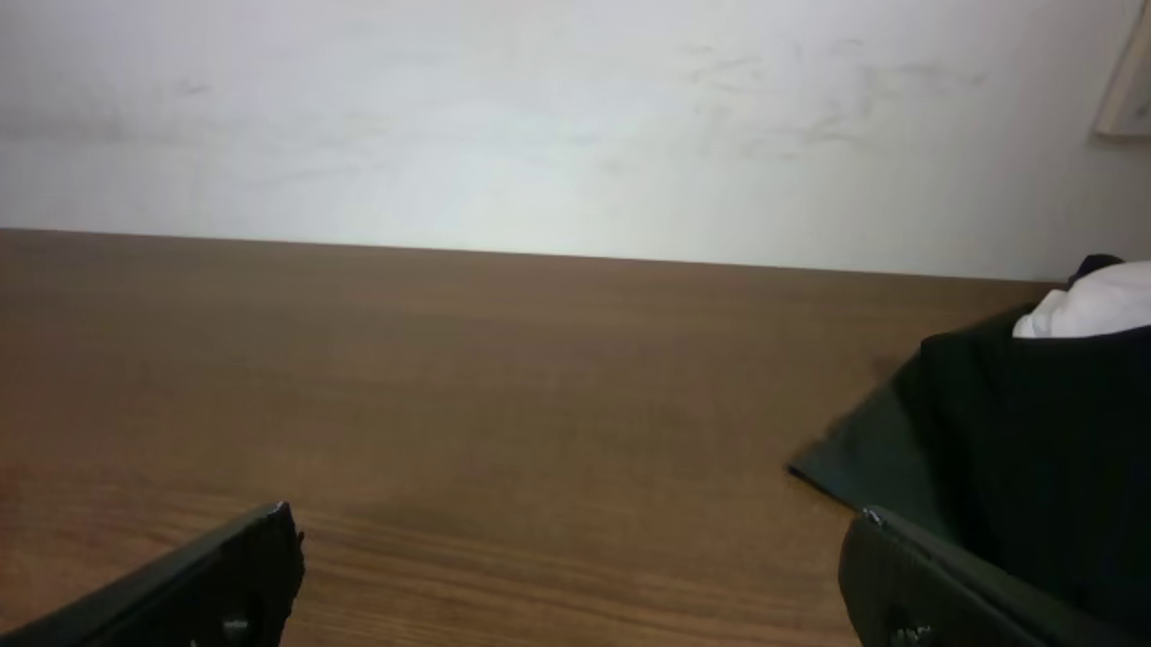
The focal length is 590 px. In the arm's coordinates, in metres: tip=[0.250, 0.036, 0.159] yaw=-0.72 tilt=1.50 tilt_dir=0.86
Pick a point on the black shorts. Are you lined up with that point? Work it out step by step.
Black shorts: pixel (1061, 469)
Going straight down, the gripper lands: below the picture
Gap right in the picture ~ 0.270 m
Gap up in the picture ~ 0.179 m
Picture right, in the arm's axes = (cos(yaw), sin(yaw)) = (cos(-0.72), sin(-0.72)) = (0.752, -0.659)
Picture up, in the arm's axes = (-sin(yaw), cos(yaw)) = (0.659, 0.752)
Move = gap right * picture right + gap up * picture up = 0.270 * (0.752, -0.659) + 0.179 * (0.659, 0.752) = (0.321, -0.043) m
Target = tip + move = (0.250, 0.036) + (0.321, -0.043) = (0.571, -0.007) m
Length of the move = sqrt(0.321**2 + (-0.043)**2) = 0.324 m
Lined up (within 0.02 m)? 0.324 >= 0.02, so no
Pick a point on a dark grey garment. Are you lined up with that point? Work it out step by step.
Dark grey garment: pixel (864, 448)
Going straight down, the gripper lands: below the picture
Gap right in the picture ~ 0.177 m
Gap up in the picture ~ 0.214 m
Picture right, in the arm's axes = (cos(yaw), sin(yaw)) = (cos(-0.72), sin(-0.72)) = (0.752, -0.659)
Picture up, in the arm's axes = (-sin(yaw), cos(yaw)) = (0.659, 0.752)
Move = gap right * picture right + gap up * picture up = 0.177 * (0.752, -0.659) + 0.214 * (0.659, 0.752) = (0.274, 0.044) m
Target = tip + move = (0.250, 0.036) + (0.274, 0.044) = (0.524, 0.080) m
Length of the move = sqrt(0.274**2 + 0.044**2) = 0.278 m
Lined up (within 0.02 m)? 0.278 >= 0.02, so no
